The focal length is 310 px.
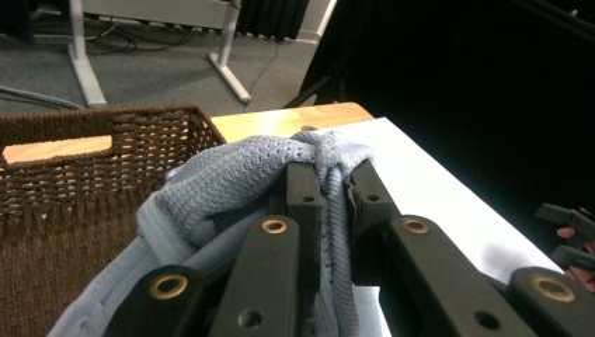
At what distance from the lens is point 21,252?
10.88 inches

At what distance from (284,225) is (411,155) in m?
0.680

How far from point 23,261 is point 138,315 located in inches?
12.35

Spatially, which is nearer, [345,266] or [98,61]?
[345,266]

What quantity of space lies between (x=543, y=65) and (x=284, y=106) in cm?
126.3

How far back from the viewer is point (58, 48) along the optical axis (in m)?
1.523

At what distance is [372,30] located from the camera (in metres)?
1.557

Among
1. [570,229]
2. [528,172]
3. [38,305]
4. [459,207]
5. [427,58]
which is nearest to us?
[38,305]

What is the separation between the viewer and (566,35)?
100.6 cm

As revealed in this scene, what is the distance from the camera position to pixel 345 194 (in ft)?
0.307

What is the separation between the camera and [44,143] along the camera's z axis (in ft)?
1.238

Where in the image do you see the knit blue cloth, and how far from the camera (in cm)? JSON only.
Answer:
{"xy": [232, 180], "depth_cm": 10.5}

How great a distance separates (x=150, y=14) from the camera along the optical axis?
152.8 cm

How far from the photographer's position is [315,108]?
2.393 feet

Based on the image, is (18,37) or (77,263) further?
(18,37)

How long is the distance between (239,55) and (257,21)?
423mm

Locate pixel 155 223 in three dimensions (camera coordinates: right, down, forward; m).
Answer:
(-0.050, 0.019, 0.108)

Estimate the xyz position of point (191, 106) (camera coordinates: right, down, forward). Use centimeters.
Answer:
(-11.6, -6.9, 33.2)
